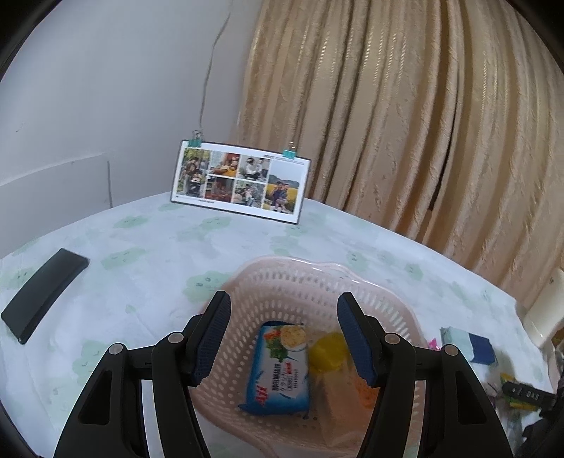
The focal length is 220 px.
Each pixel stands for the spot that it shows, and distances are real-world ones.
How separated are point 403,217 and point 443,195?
8.36 inches

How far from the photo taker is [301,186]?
45.2 centimetres

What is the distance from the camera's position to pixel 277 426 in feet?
0.393

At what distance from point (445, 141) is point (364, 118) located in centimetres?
34.4

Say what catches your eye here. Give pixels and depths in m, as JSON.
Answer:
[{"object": "pink perforated plastic basket", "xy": [303, 282], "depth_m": 0.209}]

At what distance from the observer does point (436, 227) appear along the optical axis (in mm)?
791

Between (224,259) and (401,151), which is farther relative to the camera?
(401,151)

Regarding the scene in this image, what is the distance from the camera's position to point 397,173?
81.1cm

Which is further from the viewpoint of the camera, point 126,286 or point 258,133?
point 258,133

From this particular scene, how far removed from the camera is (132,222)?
329mm

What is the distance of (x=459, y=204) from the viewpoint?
25.05 inches

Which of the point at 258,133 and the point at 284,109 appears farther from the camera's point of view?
the point at 258,133

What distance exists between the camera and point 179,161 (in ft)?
1.395

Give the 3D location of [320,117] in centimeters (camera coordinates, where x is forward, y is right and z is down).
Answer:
(83.0, 16.2, -52.9)

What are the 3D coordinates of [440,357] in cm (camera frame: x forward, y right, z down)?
(5.9, 6.1, 4.6)

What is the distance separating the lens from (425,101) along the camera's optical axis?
1.924 feet

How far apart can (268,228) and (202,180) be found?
0.599 feet

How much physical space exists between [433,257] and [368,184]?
0.546 meters
